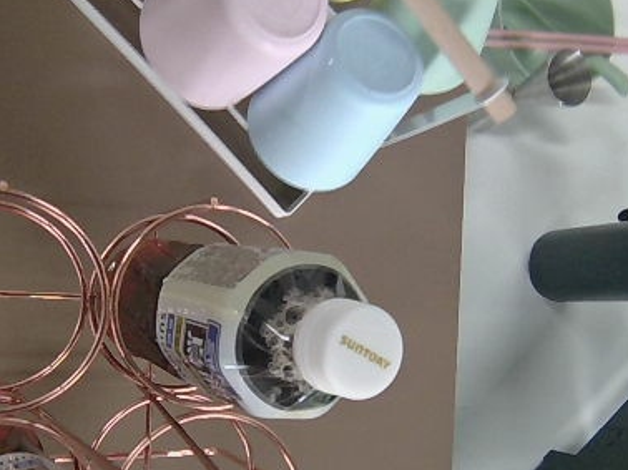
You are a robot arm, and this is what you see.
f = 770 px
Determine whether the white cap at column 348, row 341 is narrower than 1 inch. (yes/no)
No.

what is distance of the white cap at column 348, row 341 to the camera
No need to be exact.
Roughly 10 inches.

